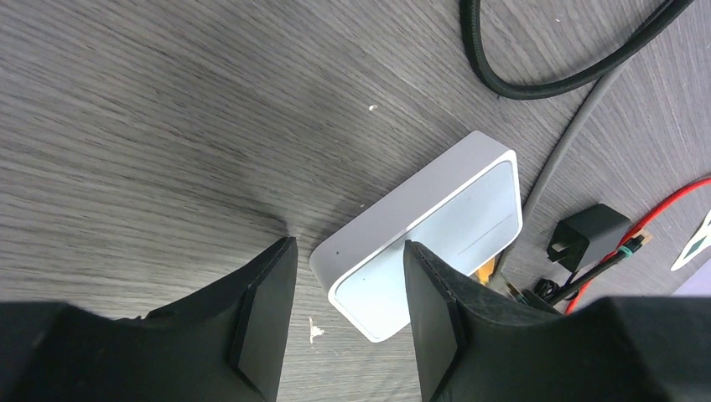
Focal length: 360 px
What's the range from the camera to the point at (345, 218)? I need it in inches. The point at (345, 218) sits about 6.4 inches away.
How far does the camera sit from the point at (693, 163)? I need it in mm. About 337 millimeters.
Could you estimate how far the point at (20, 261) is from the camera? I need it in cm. Close to 10.8 centimeters.
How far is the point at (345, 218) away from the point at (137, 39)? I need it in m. My estimate is 0.100 meters.
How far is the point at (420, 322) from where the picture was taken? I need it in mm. 110 millimeters or so.
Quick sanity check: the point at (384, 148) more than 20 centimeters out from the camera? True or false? false
